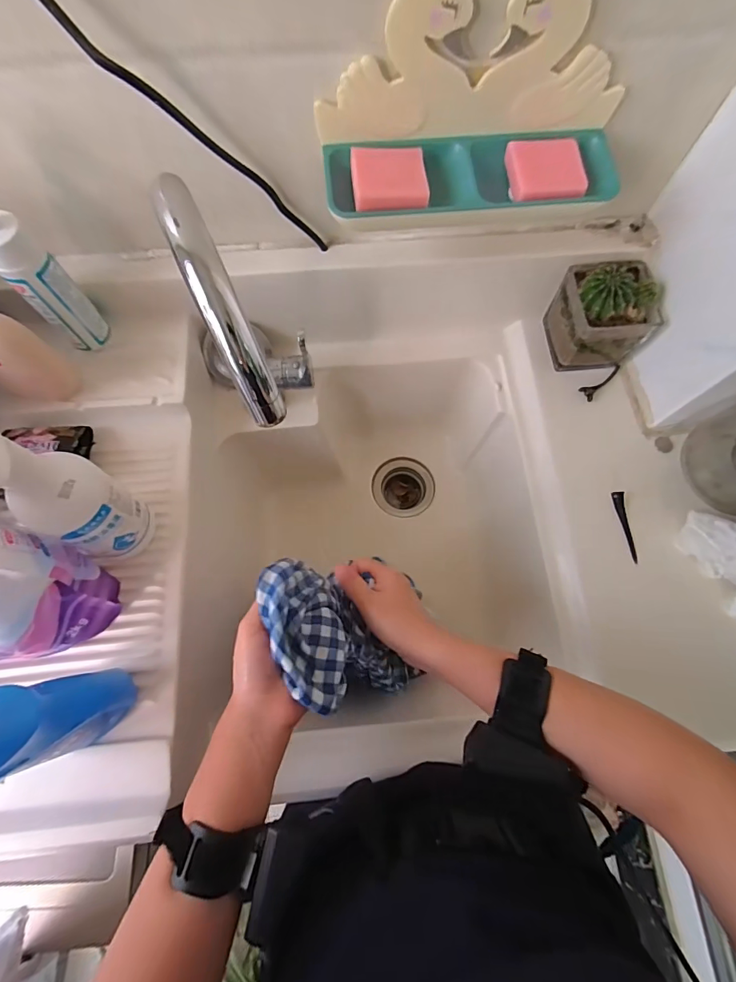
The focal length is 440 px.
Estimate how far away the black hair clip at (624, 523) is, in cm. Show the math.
Endpoints: (618, 490), (634, 563)
Real span ≈ 8.9 cm
Span in pixels = √((634 − 618)² + (563 − 490)²) = 75 px
Depth = focal length × real span ÷ span in pixels = 440 × 8.9 ÷ 75 = 52.2 cm
